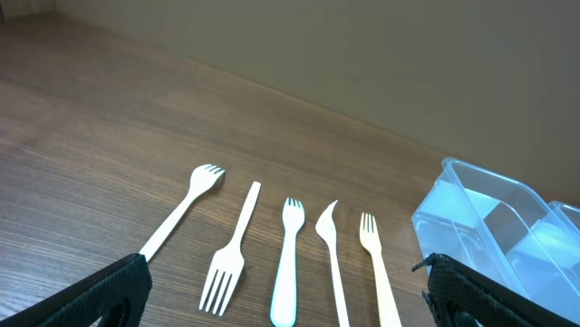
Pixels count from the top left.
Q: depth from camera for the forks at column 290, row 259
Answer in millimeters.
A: I'd say 295 millimeters.
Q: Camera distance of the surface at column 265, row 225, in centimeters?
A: 32.2 centimeters from the camera.
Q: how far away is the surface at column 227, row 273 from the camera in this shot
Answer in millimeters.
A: The surface at column 227, row 273 sits about 259 millimeters away.
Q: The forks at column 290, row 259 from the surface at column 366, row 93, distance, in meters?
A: Around 0.414 meters, point to point.
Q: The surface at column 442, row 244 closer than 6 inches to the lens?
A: No.
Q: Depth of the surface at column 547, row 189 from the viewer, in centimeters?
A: 65.2 centimeters.
